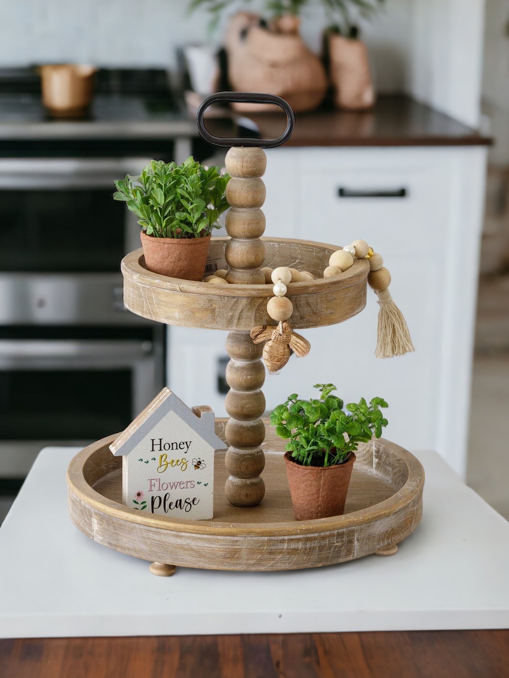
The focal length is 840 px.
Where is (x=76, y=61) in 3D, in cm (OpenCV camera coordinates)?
(-59, -92, 280)

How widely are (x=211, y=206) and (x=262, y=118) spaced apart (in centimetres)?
104

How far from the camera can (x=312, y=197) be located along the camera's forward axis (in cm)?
215

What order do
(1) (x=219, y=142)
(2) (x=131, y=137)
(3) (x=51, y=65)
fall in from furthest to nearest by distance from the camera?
(3) (x=51, y=65), (2) (x=131, y=137), (1) (x=219, y=142)

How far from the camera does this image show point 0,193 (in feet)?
7.06

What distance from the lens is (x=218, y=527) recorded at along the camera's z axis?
80cm

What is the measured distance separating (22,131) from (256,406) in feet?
4.67

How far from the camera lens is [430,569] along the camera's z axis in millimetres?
840

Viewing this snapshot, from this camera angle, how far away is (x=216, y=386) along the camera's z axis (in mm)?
2244

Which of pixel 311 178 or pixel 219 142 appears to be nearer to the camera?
pixel 219 142

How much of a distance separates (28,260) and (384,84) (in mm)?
1427

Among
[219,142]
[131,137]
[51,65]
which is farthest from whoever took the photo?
[51,65]

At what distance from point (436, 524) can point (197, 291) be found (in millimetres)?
391

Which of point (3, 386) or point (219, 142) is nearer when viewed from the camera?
point (219, 142)

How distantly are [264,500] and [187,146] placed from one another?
52.9 inches

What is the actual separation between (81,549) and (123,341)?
4.79ft

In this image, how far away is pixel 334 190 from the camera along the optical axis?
7.06 feet

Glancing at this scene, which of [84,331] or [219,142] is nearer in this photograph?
[219,142]

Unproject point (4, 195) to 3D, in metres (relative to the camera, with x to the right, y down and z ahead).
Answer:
(-0.64, -0.37, 2.15)

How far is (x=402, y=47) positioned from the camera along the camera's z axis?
9.46 ft

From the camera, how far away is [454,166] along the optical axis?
2.15m

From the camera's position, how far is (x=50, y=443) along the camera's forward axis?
2357 millimetres

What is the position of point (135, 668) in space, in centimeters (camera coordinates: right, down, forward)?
(-10, 28, 71)
